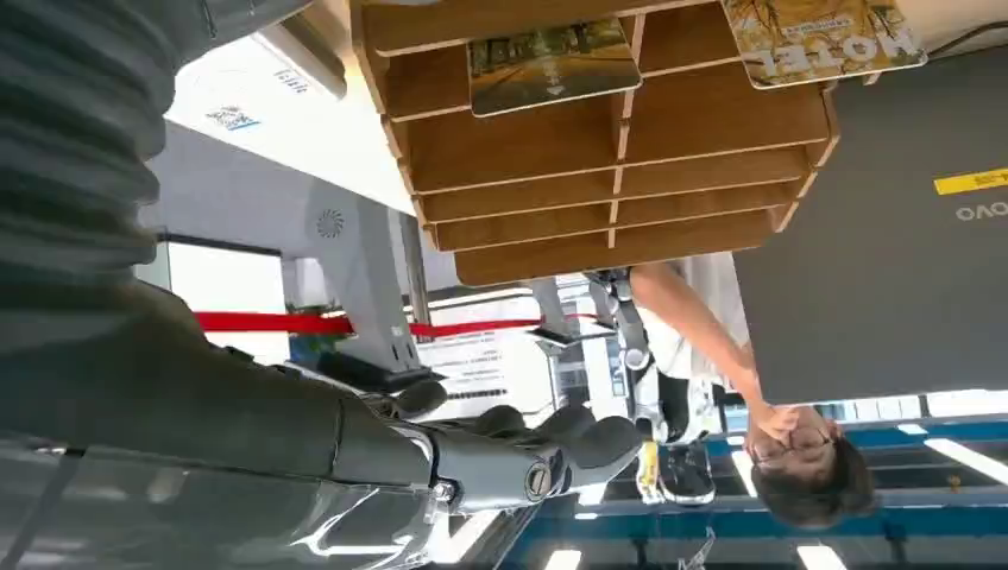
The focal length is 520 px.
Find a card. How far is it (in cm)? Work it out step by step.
Location: (543, 65)
Endpoints: (469, 80), (630, 52)
Size in pixels = √((630 - 469)² + (80 - 52)²) = 163 px
Actual size ≈ 5.3 cm
Depth = focal length · actual size / size in pixels = 520 · 5.3 / 163 = 16.9 cm
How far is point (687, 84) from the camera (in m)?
0.247
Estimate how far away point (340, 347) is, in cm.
151.5
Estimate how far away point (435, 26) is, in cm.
18.0
